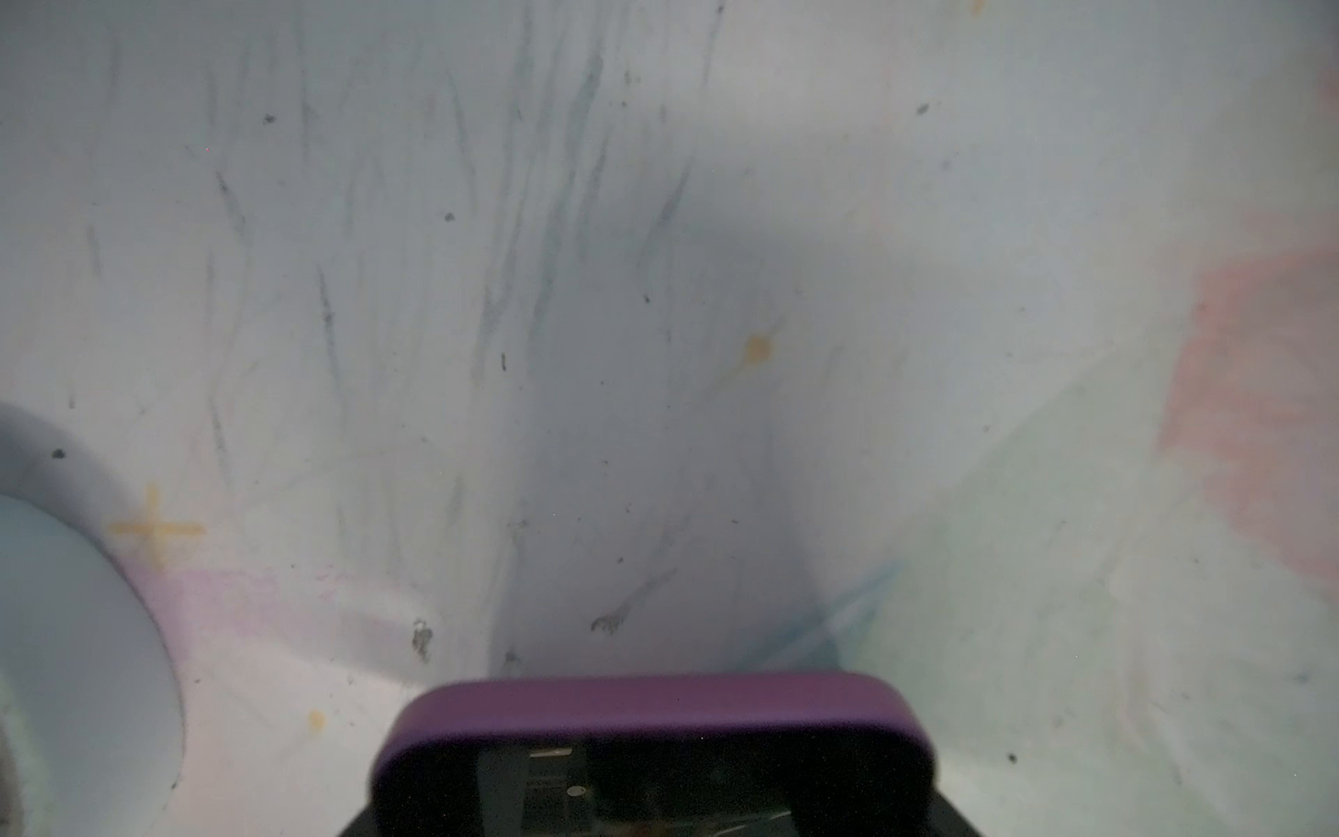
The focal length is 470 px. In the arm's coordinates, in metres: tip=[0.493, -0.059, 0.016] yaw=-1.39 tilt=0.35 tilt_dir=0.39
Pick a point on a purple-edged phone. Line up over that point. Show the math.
Purple-edged phone: at (722, 754)
Going straight down, the gripper lands at: (649, 706)
Offset right in the picture: about 0.014 m
Offset up in the picture: about 0.007 m, after correcting for the viewing angle (in raw pixels, the point is below the landing spot)
Picture right, in the arm's axes = (cos(yaw), sin(yaw)) = (cos(-1.39), sin(-1.39)) = (0.180, -0.984)
Picture up, in the arm's axes = (-sin(yaw), cos(yaw)) = (0.984, 0.180)
Move = offset right * picture right + offset up * picture up = 0.014 * (0.180, -0.984) + 0.007 * (0.984, 0.180) = (0.009, -0.013) m
New position = tip + move = (0.493, -0.059) + (0.009, -0.013) = (0.502, -0.072) m
Distance to move = sqrt(0.009^2 + (-0.013)^2) = 0.016 m
Already lined up (within 0.02 m)? 0.016 < 0.02, so yes
